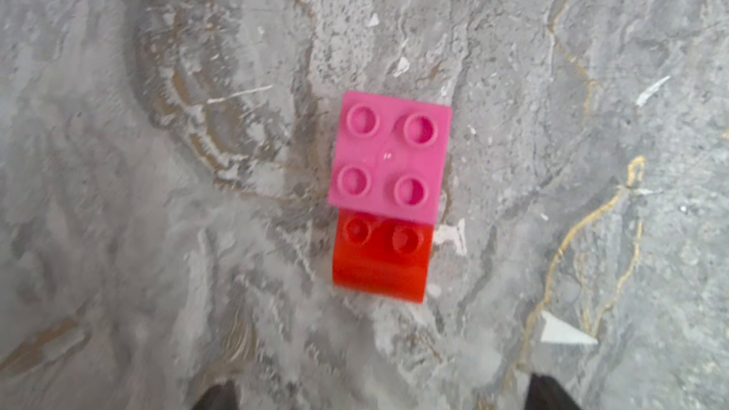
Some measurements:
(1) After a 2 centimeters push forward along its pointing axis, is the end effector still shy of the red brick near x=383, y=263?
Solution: Yes.
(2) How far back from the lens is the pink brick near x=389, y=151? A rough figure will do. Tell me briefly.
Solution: Roughly 13 centimeters from the viewpoint.
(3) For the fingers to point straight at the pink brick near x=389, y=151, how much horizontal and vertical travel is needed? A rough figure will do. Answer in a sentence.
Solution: The move is 0 centimeters to the right and 3 centimeters up.
